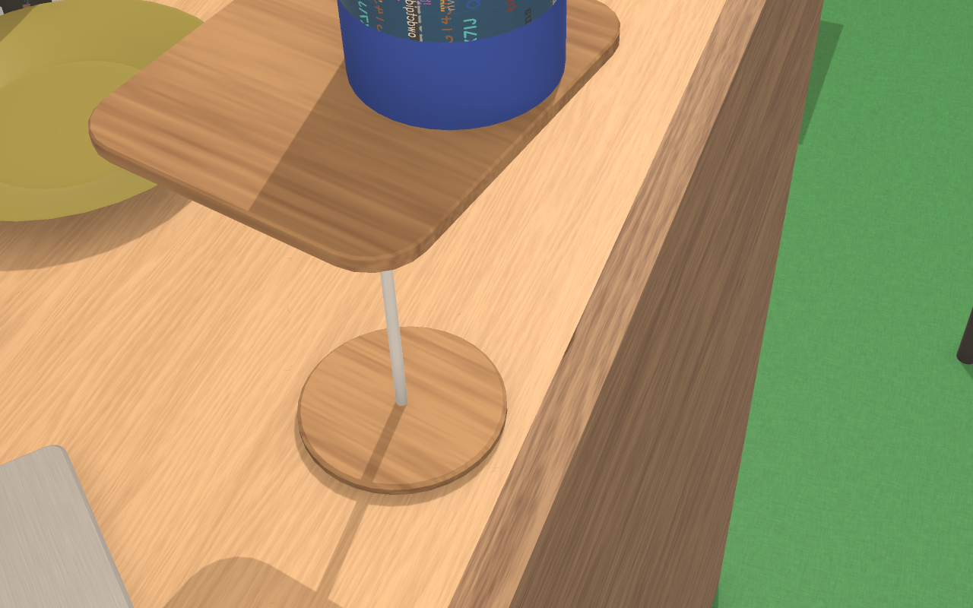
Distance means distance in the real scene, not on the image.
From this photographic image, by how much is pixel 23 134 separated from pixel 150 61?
0.099m

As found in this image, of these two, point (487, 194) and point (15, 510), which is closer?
point (15, 510)

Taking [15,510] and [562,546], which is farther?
[15,510]

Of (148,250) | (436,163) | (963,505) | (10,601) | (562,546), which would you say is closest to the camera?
(436,163)

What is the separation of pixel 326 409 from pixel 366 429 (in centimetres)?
2.6

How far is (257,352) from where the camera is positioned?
725 mm

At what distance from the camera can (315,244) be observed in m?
0.468

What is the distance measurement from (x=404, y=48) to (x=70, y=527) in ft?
0.987

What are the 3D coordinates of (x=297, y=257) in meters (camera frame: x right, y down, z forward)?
(-0.109, -0.027, 0.775)

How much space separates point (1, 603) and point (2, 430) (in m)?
0.114

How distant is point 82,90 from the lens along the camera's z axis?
2.896 ft

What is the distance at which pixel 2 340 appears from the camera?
2.415 feet

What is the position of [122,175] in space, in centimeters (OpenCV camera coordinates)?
(-22.2, -7.9, 81.9)

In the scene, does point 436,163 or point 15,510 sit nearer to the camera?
point 436,163

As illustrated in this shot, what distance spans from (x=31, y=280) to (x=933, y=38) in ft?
6.577

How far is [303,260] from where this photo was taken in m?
0.773

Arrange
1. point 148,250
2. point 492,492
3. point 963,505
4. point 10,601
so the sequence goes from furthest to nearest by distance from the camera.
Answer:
point 963,505 → point 148,250 → point 492,492 → point 10,601

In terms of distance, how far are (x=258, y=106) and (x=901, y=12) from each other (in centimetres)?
216.7

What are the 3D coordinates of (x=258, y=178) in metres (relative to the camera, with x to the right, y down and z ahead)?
(-0.084, -0.046, 0.492)

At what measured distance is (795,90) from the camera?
1002mm

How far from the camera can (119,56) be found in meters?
0.905

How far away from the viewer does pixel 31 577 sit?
0.617 meters

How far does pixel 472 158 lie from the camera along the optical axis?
1.627 ft
